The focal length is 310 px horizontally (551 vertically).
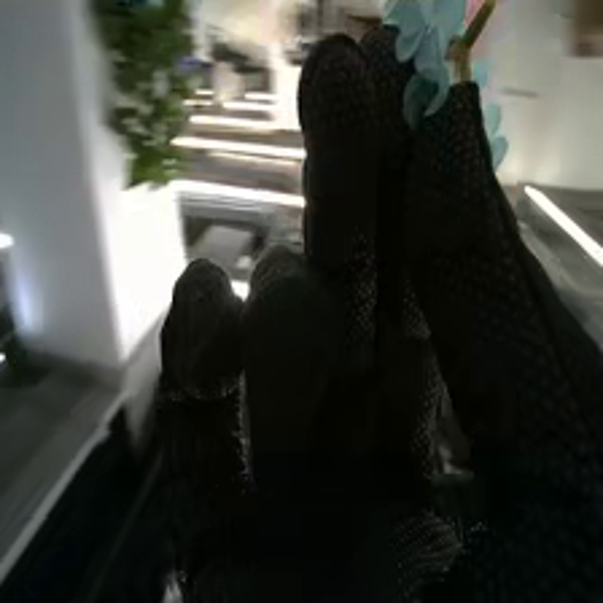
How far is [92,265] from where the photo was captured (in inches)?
105.84

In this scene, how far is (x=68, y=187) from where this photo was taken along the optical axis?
2.557m

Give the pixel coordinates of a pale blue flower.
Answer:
[426, 44]

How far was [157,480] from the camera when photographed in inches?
103.77

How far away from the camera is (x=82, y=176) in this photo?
2538mm
